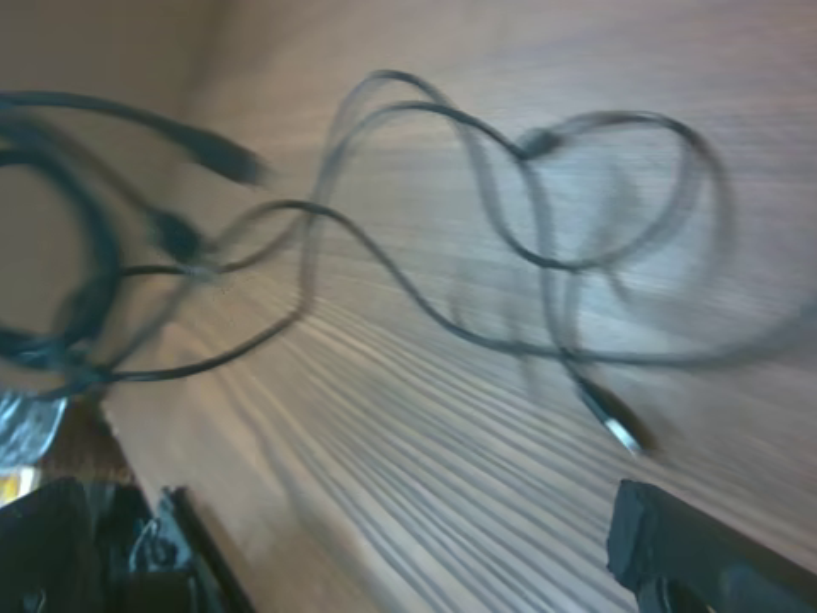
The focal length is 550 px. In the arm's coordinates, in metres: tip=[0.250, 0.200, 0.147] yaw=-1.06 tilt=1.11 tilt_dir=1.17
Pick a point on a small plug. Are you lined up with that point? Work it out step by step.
Small plug: pixel (611, 411)
Spot straight below the gripper: (715, 513)
Error right in the picture ≈ -0.032 m
Error up in the picture ≈ 0.040 m
Picture right, in the arm's axes = (cos(yaw), sin(yaw)) = (cos(-1.06), sin(-1.06)) = (0.489, -0.872)
Picture up, in the arm's axes = (-sin(yaw), cos(yaw)) = (0.872, 0.489)
Move = error right × picture right + error up × picture up = -0.032 × (0.489, -0.872) + 0.040 × (0.872, 0.489) = (0.019, 0.047) m
New position = tip + move = (0.250, 0.200) + (0.019, 0.047) = (0.269, 0.247) m
Length of the move = √(0.019² + 0.047²) = 0.051 m
Lined up (within 0.02 m)? 0.051 ≥ 0.02, so no
